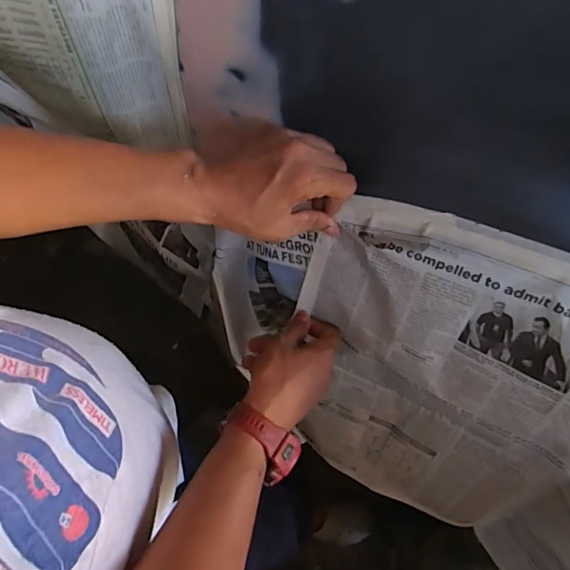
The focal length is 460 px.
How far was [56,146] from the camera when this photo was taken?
0.337 m

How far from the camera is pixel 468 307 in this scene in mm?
398

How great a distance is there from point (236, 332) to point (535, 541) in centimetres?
45.2

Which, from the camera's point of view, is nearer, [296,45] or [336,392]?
[296,45]

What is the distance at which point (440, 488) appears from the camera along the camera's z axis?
659 mm

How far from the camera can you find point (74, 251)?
1569 mm

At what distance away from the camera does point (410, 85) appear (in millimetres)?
358

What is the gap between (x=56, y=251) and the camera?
1.564 m

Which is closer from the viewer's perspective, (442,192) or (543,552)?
(442,192)

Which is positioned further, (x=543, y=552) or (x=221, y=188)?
(x=543, y=552)

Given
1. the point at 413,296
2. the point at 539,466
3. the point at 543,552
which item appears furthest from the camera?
the point at 543,552

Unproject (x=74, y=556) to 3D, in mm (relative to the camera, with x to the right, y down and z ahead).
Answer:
(-124, 160, 271)

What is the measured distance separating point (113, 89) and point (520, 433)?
1.751 feet

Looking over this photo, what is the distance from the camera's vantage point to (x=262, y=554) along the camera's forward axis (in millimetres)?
897

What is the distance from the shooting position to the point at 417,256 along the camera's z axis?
15.63 inches

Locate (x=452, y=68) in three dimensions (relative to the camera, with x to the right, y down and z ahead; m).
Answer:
(0.123, -0.159, 0.338)

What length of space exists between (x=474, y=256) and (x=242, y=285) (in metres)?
0.305

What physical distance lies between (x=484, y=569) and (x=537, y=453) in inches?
25.43

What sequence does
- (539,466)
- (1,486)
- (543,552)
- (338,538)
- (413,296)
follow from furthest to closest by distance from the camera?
(338,538), (543,552), (539,466), (413,296), (1,486)

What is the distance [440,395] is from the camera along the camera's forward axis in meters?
0.481

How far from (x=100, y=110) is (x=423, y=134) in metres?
0.346

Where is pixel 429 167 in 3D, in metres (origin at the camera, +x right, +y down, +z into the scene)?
(0.122, -0.099, 0.388)

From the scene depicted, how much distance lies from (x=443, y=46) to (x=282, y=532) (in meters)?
0.917
